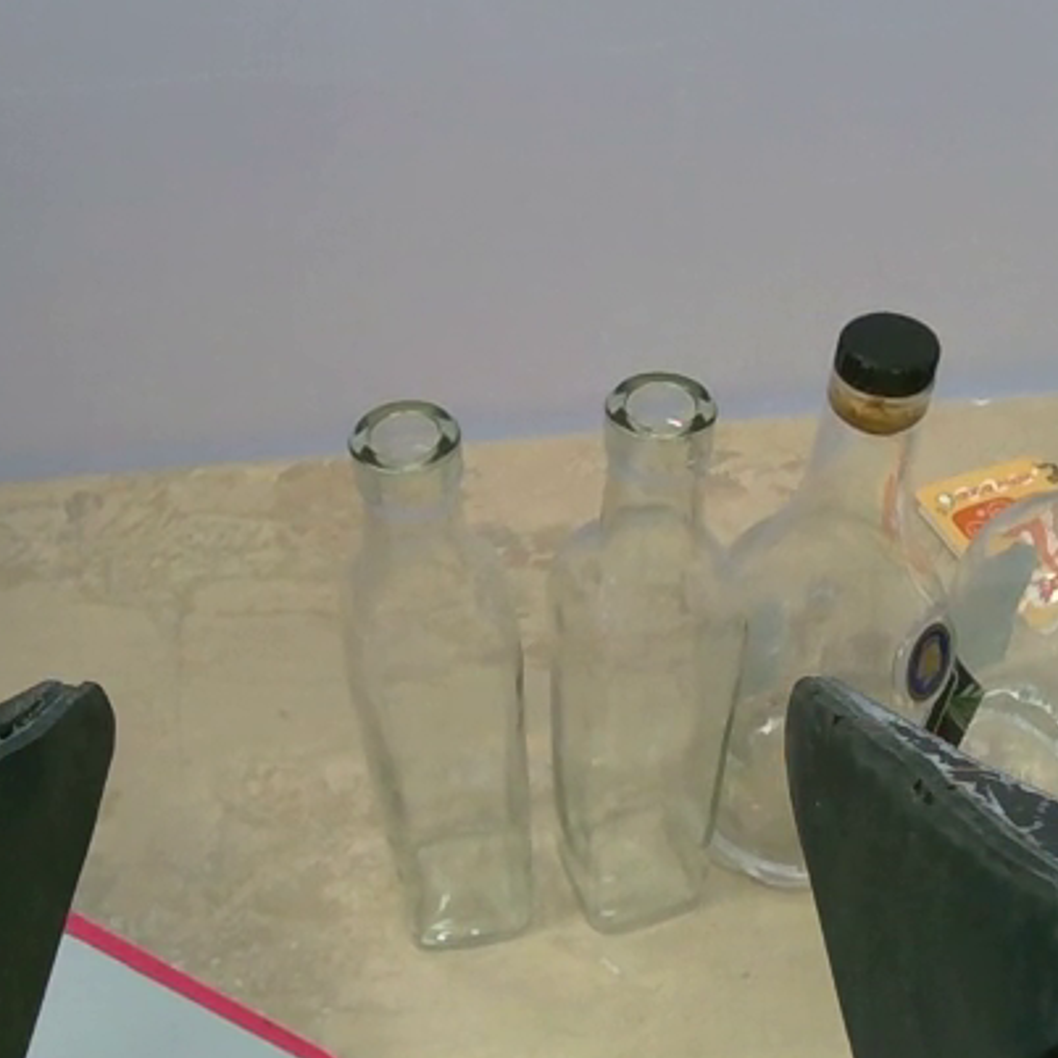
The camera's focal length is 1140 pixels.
**how far away is the black cap @ <890, 346> from the camera in this shot
A rough figure will do.**
32 cm from the camera.

**How wide is the black cap @ <890, 346> where the fingers would close on it? A rough figure will do.**
Close to 3 cm.

